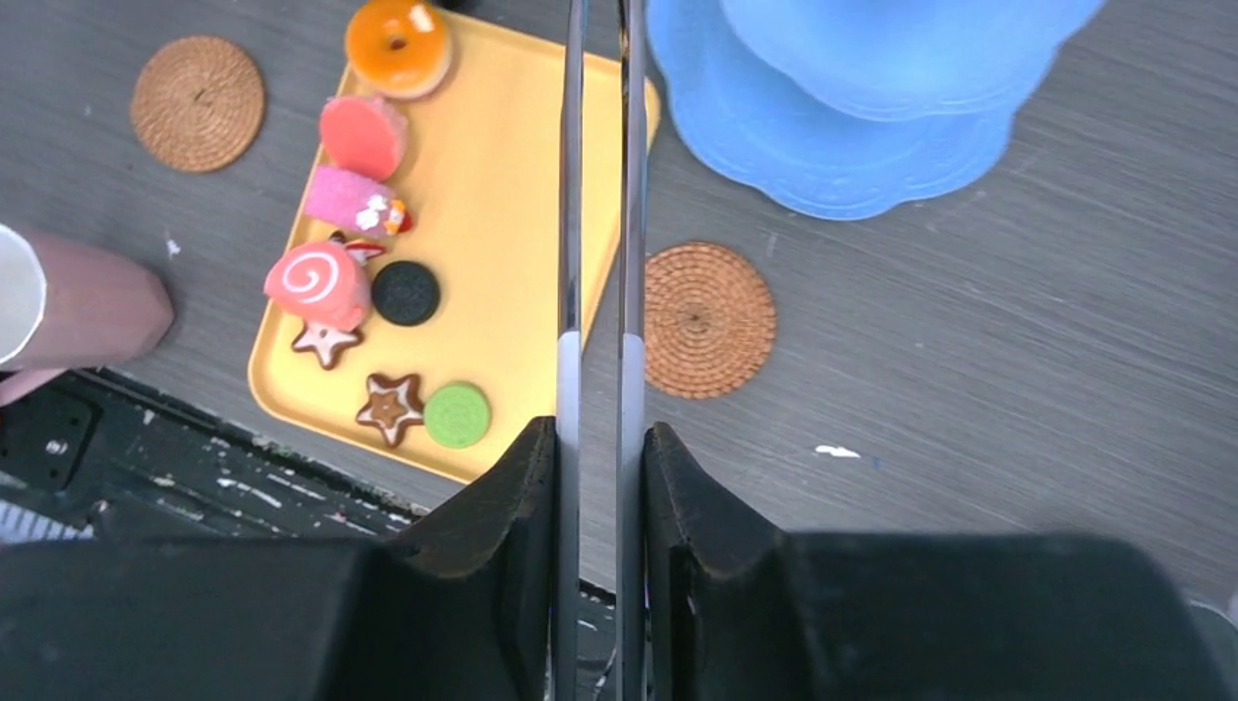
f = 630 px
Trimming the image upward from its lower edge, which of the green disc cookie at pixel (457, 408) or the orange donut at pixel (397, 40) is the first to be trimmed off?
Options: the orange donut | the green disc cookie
the green disc cookie
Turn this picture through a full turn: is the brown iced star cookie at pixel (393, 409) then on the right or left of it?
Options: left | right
left
